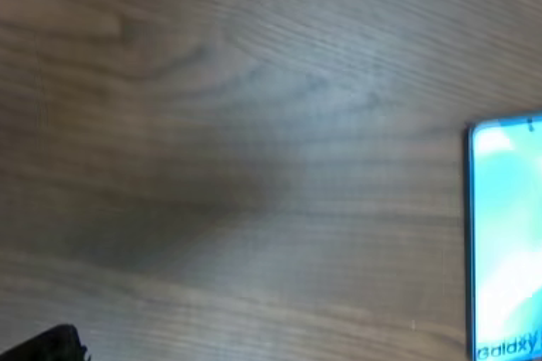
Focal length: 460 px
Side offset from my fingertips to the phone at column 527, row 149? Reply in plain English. The off-center distance of the phone from the gripper centerline is 0.125 m to the right.
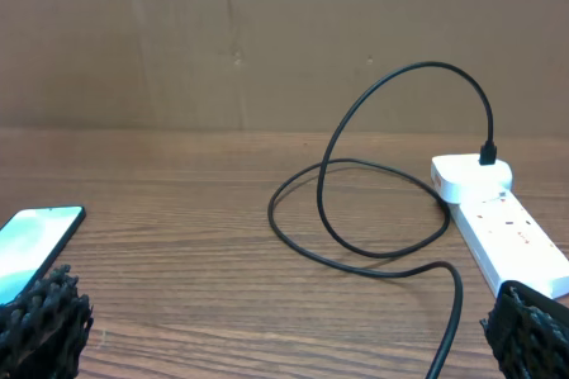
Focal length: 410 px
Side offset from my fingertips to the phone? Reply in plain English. The off-center distance of the phone from the gripper centerline is 0.262 m to the left.
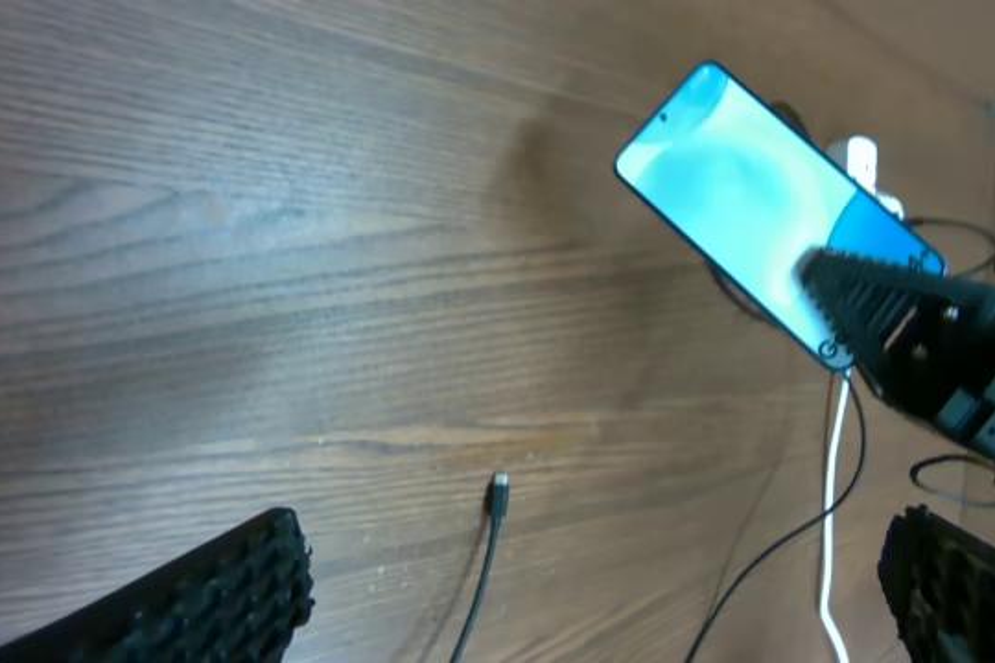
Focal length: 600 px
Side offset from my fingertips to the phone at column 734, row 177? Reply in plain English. The off-center distance of the phone from the gripper centerline is 0.074 m to the right.
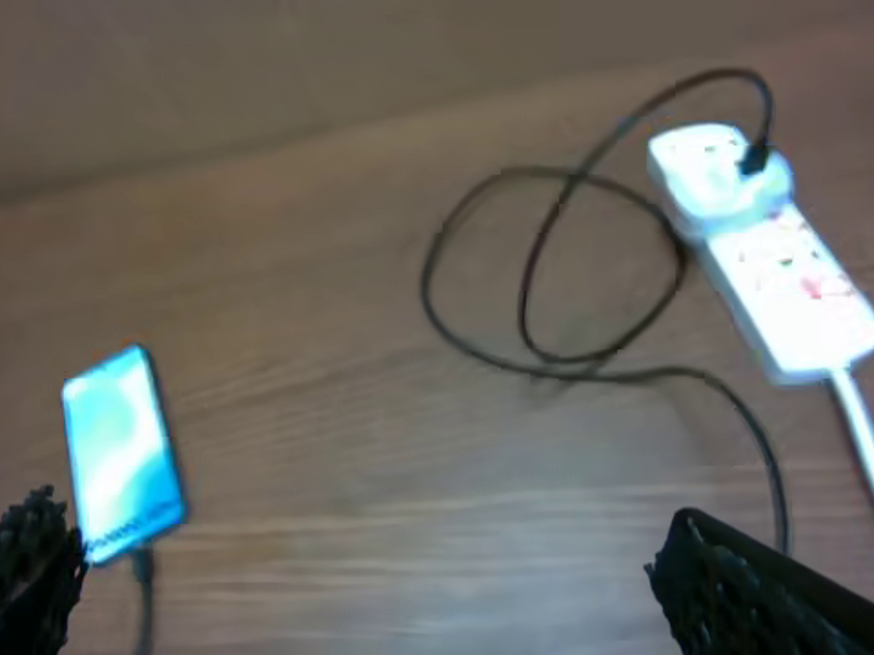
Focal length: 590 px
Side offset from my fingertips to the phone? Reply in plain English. The off-center distance of the phone from the gripper centerline is 0.173 m to the left.
